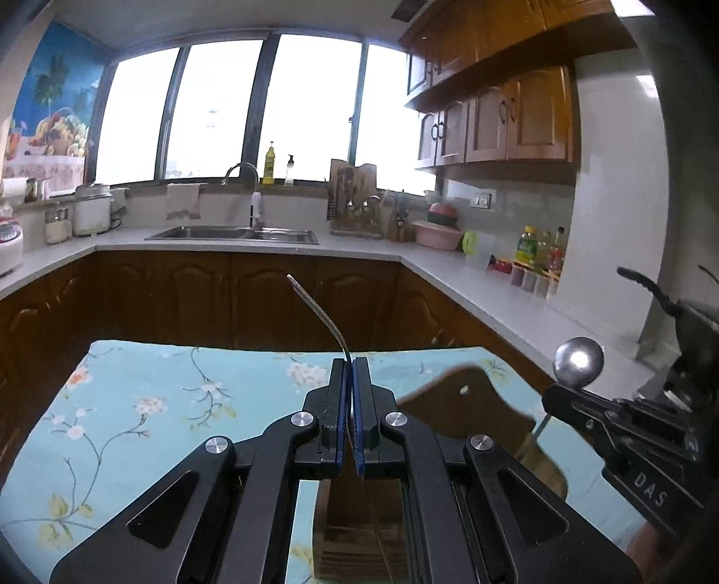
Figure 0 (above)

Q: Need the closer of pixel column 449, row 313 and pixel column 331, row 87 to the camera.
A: Pixel column 449, row 313
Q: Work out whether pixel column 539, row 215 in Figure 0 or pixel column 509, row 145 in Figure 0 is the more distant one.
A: Pixel column 539, row 215 in Figure 0
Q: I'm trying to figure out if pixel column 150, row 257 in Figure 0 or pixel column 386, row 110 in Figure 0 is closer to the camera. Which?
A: Pixel column 150, row 257 in Figure 0
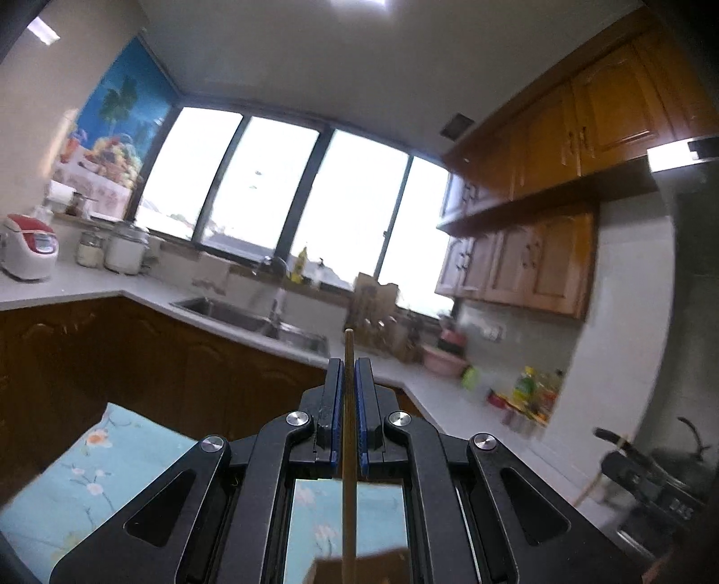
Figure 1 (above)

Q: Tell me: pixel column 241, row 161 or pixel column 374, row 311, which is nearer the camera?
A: Pixel column 374, row 311
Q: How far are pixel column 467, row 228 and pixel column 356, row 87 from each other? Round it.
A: 110 centimetres
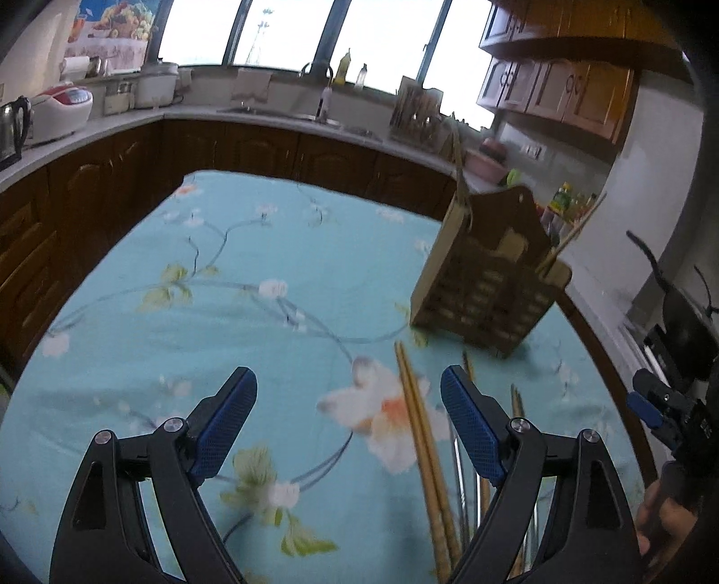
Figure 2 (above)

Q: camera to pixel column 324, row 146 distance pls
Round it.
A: 108 centimetres
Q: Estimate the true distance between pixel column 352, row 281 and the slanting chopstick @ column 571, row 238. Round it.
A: 27 centimetres
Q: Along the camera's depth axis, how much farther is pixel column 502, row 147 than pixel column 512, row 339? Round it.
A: 106 centimetres
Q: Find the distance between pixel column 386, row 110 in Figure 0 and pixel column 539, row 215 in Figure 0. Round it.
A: 125 centimetres
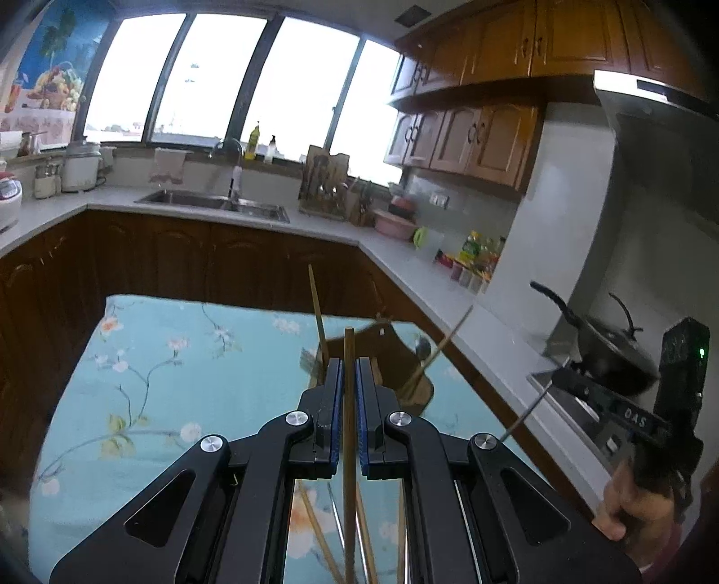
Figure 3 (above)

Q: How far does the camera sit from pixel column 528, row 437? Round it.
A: 42 centimetres
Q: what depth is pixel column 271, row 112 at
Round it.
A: 153 centimetres
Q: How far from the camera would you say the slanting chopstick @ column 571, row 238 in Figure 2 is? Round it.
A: 24 centimetres
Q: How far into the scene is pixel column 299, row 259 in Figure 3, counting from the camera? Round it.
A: 131 centimetres
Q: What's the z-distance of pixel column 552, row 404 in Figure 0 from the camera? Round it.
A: 11 centimetres
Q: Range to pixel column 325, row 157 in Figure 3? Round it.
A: 146 centimetres
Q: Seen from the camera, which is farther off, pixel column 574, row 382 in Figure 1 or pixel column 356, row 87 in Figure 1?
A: Pixel column 356, row 87 in Figure 1
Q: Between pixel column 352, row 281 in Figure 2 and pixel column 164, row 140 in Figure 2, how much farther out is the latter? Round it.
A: 64 centimetres
